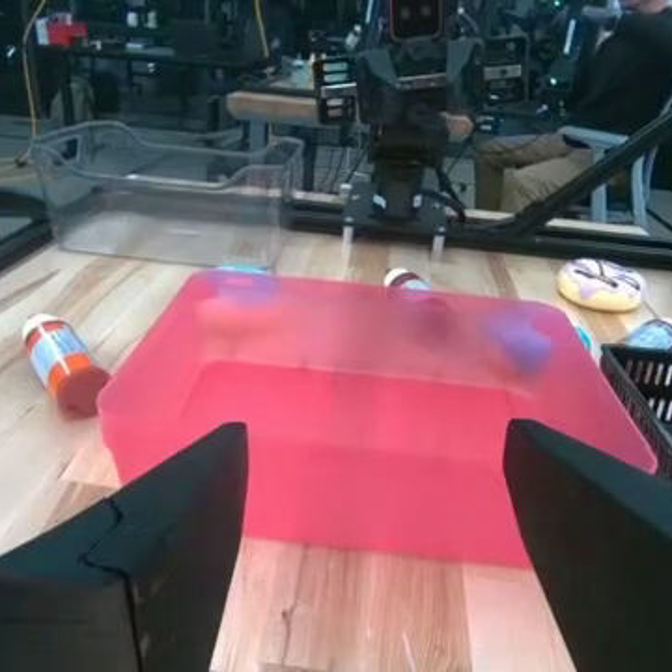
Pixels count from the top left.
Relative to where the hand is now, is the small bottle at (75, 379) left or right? Left
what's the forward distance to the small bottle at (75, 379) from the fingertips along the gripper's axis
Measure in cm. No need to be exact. 23 centimetres
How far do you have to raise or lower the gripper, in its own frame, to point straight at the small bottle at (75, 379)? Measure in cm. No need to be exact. Down: 9 centimetres
